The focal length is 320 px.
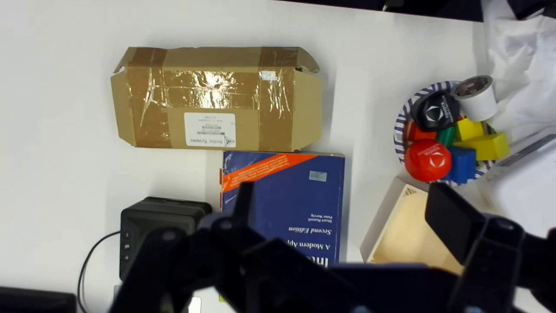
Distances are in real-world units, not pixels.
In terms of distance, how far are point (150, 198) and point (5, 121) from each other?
29.7 cm

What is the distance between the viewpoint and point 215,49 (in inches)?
18.48

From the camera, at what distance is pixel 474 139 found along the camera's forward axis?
44.9cm

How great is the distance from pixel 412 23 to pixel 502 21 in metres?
0.117

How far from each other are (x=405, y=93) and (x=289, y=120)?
192mm

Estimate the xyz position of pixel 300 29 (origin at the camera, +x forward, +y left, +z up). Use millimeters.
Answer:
(497, -31, 200)

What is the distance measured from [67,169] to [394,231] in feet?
1.885

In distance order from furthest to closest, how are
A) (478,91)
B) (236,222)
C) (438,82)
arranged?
(438,82), (478,91), (236,222)

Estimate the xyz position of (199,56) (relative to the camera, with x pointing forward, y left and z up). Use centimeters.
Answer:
(45.2, 11.5, 14.4)

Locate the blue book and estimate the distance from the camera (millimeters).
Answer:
[282,191], 489 millimeters

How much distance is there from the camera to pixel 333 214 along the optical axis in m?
0.484

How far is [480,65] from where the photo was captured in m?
0.475

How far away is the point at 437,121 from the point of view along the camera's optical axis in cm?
42.5

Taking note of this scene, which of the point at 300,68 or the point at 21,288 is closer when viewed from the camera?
the point at 300,68

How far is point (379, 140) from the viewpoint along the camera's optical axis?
0.505 metres

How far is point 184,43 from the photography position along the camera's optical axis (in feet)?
1.700

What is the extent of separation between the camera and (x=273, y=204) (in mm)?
493

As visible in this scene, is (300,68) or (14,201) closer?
(300,68)
